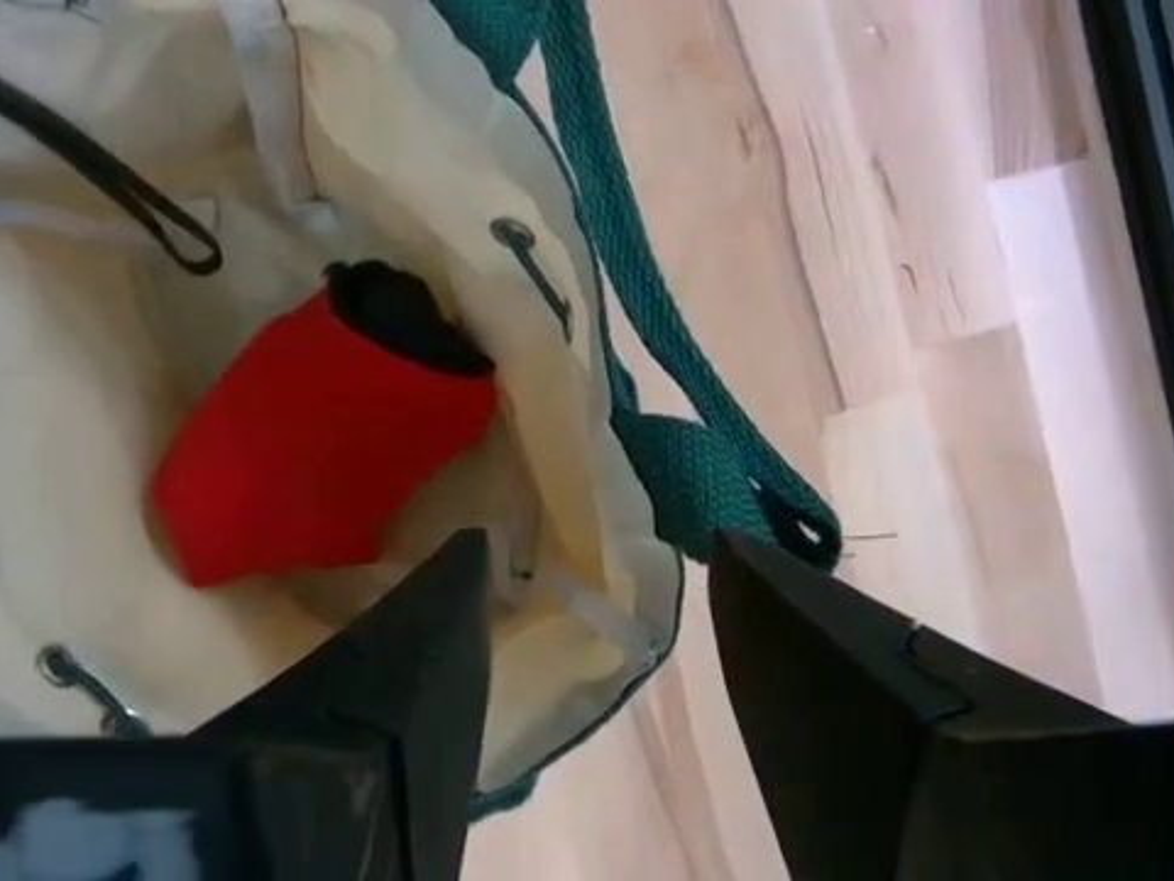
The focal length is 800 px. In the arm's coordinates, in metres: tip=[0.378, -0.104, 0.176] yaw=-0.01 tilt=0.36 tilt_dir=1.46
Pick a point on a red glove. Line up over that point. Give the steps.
Red glove: pixel (353, 400)
Where the gripper would land: (584, 528)
Error right in the image ≈ -0.058 m
Error up in the image ≈ 0.028 m
Image right, in the arm's axes = (cos(yaw), sin(yaw)) = (cos(-0.01), sin(-0.01)) = (1.000, -0.010)
Image up, in the arm's axes = (-sin(yaw), cos(yaw)) = (0.010, 1.000)
Move = error right * image right + error up * image up = -0.058 * (1.000, -0.010) + 0.028 * (0.010, 1.000) = (-0.058, 0.029) m
Goal = tip + move = (0.378, -0.104) + (-0.058, 0.029) = (0.320, -0.075) m
Length of the move = sqrt((-0.058)^2 + 0.029^2) = 0.065 m
Lined up before the move (within 0.02 m)? 0.065 >= 0.02, so no
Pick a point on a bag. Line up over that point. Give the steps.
Bag: pixel (101, 167)
Where the gripper would land: (584, 528)
Error right in the image ≈ -0.112 m
Error up in the image ≈ 0.082 m
Image right, in the arm's axes = (cos(yaw), sin(yaw)) = (cos(-0.01), sin(-0.01)) = (1.000, -0.010)
Image up, in the arm's axes = (-sin(yaw), cos(yaw)) = (0.010, 1.000)
Move = error right * image right + error up * image up = -0.112 * (1.000, -0.010) + 0.082 * (0.010, 1.000) = (-0.111, 0.083) m
Goal = tip + move = (0.378, -0.104) + (-0.111, 0.083) = (0.267, -0.021) m
Length of the move = sqrt((-0.111)^2 + 0.083^2) = 0.139 m
Lined up before the move (within 0.02 m)? 0.139 >= 0.02, so no
